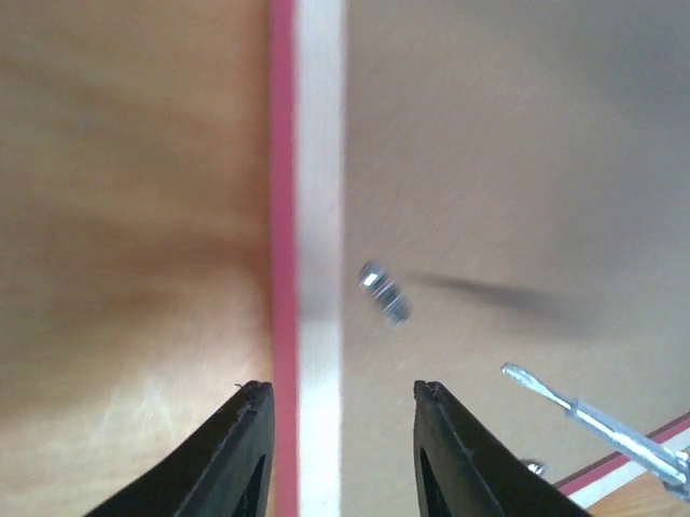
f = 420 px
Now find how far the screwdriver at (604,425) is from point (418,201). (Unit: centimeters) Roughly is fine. Roughly 9cm
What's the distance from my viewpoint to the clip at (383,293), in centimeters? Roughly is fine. Roughly 14cm
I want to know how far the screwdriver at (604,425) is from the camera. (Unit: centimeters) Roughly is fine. Roughly 12cm
